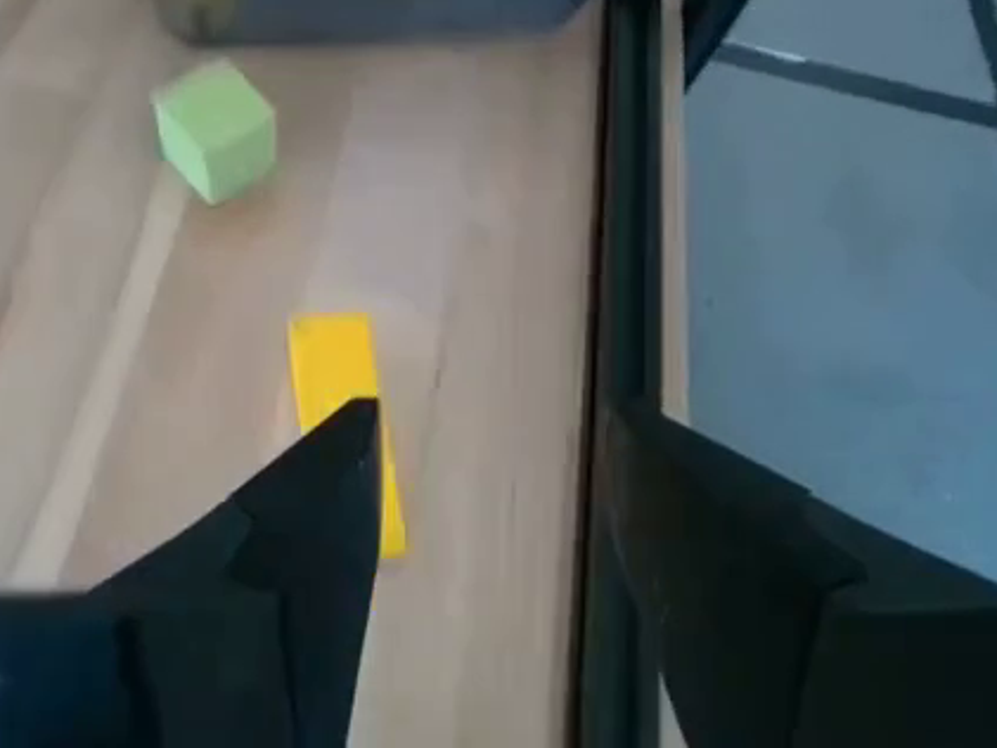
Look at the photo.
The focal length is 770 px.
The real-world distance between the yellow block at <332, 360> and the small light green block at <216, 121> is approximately 8.8 cm.
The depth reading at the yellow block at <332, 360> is 24.0 cm.
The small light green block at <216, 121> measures 4.0 cm across.
